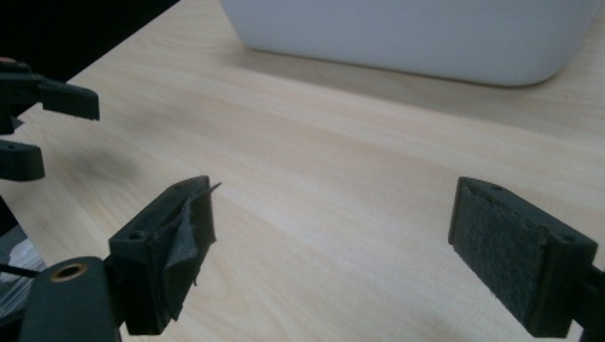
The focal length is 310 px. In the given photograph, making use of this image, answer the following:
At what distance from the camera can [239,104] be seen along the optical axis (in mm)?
282

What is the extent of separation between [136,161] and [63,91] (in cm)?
7.5

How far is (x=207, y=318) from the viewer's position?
171 millimetres

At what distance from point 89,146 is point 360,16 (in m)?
0.290

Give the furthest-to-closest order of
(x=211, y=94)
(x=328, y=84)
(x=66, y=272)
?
(x=211, y=94), (x=328, y=84), (x=66, y=272)

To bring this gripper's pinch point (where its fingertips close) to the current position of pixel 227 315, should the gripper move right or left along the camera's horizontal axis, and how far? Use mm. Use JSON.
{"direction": "left", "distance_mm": 49}

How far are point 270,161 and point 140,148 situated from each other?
0.141 m

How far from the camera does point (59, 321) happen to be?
49mm

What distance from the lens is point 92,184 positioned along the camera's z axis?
0.905 ft

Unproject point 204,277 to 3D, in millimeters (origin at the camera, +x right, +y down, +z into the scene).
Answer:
(-58, 64, 186)

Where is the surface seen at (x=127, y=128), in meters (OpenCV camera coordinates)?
(-0.177, -0.044, 0.315)

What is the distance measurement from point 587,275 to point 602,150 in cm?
14.6

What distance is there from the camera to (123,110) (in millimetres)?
340

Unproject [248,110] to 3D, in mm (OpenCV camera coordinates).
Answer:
(-46, -54, 273)

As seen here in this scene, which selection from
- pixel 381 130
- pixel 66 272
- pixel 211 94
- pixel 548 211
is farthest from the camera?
pixel 211 94

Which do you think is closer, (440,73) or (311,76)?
(440,73)

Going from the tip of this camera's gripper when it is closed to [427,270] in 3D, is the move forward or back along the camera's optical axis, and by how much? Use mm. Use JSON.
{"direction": "forward", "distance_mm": 41}

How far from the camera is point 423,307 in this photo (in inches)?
5.67

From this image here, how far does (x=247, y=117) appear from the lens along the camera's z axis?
10.51 inches

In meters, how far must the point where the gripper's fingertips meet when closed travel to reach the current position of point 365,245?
0.071

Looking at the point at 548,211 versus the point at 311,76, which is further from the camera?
the point at 311,76

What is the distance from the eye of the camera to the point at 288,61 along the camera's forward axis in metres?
0.301

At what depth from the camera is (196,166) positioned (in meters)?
0.250

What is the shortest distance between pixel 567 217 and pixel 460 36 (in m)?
0.117

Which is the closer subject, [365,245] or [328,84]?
[365,245]

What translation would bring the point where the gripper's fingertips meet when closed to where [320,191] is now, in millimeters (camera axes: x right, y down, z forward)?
(3, 4, 87)

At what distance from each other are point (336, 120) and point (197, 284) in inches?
5.77
